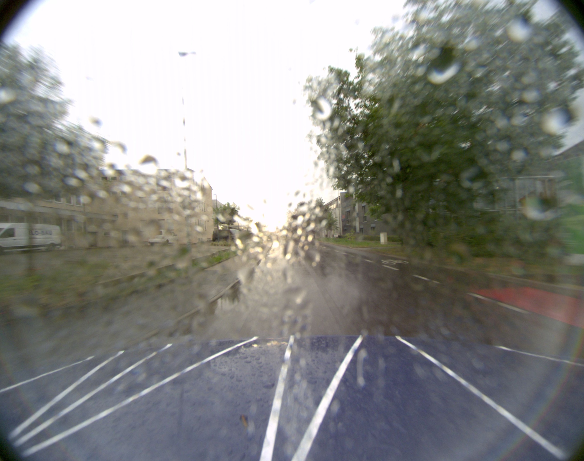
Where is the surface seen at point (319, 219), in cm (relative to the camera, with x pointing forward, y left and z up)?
(3907, -504, 248)

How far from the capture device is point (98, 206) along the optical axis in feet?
95.5

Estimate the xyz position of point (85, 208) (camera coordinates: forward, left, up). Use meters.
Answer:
(27.08, 27.38, 3.22)

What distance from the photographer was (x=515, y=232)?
7.03 meters

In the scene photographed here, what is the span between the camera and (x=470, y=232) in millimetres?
7816

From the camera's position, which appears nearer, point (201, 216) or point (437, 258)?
point (437, 258)

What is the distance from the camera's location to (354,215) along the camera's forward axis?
37049 millimetres

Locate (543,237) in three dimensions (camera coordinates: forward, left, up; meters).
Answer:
(6.98, -8.53, -0.17)

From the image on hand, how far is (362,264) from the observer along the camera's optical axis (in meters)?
9.36

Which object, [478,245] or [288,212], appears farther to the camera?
[288,212]

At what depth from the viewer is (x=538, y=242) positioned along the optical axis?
7.02m

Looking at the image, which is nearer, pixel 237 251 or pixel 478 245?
pixel 478 245

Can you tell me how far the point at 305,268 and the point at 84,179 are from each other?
782 cm

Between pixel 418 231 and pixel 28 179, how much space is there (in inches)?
593

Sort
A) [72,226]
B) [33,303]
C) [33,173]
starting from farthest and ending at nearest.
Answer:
[72,226] > [33,173] > [33,303]

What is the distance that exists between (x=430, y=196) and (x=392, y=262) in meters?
4.44

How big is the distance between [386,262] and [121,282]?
9722mm

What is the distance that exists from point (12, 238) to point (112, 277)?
18.6m

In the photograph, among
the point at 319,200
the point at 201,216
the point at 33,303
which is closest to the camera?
the point at 33,303

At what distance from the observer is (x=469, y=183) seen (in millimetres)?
7502

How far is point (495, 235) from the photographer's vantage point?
24.2 ft

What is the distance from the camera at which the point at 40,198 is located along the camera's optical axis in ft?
16.2

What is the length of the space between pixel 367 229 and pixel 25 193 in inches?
1283
